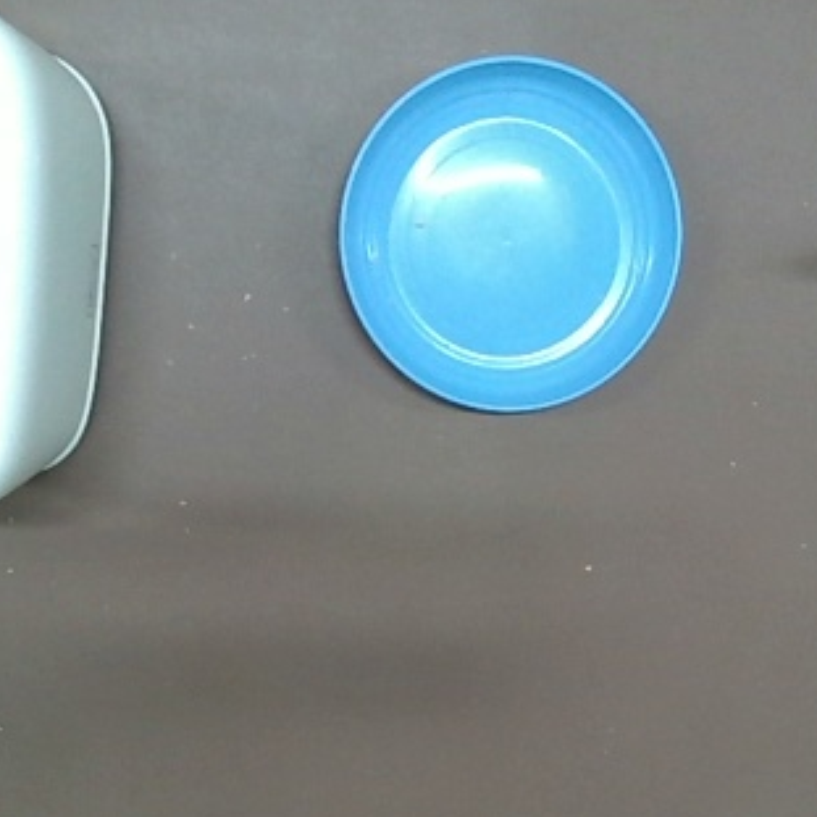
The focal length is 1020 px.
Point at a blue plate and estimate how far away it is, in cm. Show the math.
Location: (508, 232)
Endpoints: (510, 59), (510, 411)
Span in pixels = 411 - 59 = 352 px
Real span: about 19.8 cm
Depth = focal length * real span / span in pixels = 1020 * 19.8 / 352 = 57.4 cm
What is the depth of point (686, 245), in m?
0.623
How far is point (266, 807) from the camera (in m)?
0.660
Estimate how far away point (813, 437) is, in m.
0.661
